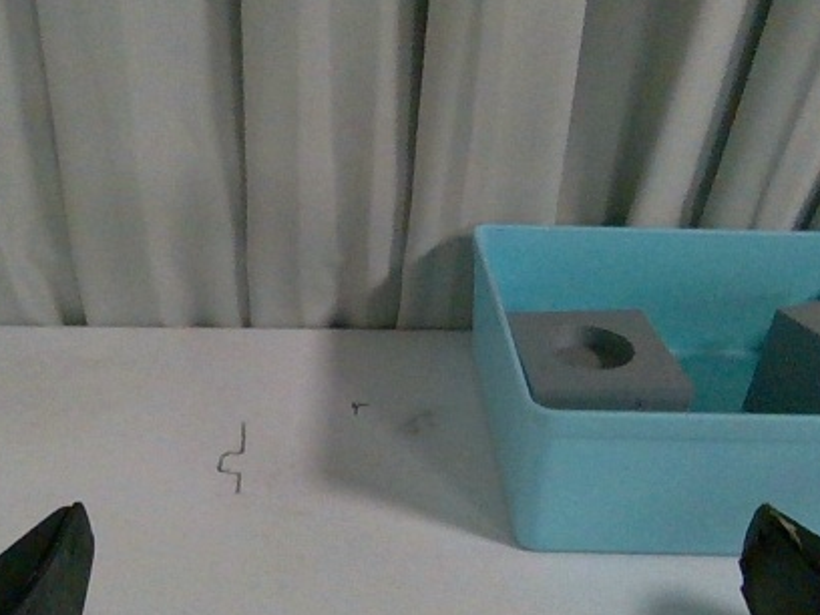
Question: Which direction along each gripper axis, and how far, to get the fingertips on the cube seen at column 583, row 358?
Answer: right 0.148 m, down 0.182 m and forward 0.341 m

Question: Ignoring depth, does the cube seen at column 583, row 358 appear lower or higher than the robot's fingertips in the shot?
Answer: higher

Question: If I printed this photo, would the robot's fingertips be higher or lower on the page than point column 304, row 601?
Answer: higher

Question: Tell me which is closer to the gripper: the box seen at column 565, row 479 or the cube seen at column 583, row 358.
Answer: box

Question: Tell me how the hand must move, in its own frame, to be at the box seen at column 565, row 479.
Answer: right 0.115 m, down 0.199 m and forward 0.248 m

